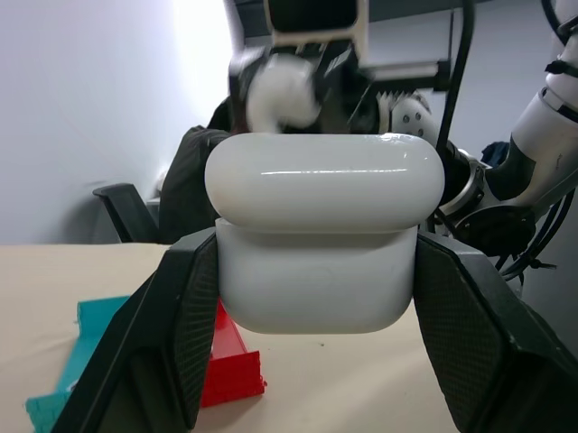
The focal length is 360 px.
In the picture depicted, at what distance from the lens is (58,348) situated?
1.157 ft

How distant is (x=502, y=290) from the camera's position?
0.212 ft

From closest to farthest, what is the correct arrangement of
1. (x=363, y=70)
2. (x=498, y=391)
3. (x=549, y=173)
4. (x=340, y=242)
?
(x=498, y=391) < (x=340, y=242) < (x=363, y=70) < (x=549, y=173)

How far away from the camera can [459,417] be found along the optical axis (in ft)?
0.23

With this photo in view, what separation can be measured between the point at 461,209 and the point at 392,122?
4.59 inches

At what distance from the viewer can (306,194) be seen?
0.08 meters

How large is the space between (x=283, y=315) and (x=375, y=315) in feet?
0.07

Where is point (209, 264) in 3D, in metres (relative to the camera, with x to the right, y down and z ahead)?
(-0.019, 0.011, 0.085)

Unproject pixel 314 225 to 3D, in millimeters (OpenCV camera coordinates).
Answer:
(6, 2, 80)

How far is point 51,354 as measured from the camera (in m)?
0.34

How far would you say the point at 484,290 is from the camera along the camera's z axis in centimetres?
6.5

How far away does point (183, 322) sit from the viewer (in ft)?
0.22

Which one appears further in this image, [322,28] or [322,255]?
[322,28]

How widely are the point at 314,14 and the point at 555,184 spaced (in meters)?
0.24

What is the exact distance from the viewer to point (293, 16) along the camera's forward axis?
0.551ft

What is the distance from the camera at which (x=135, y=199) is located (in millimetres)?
1093

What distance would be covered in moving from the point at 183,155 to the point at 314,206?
0.97 m

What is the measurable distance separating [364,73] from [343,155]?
98 mm

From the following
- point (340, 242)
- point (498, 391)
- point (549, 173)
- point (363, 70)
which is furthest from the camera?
point (549, 173)

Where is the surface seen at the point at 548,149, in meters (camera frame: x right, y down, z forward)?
(0.204, -0.054, 0.273)

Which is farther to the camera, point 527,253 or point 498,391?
point 527,253

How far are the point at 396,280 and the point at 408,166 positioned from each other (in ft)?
0.09
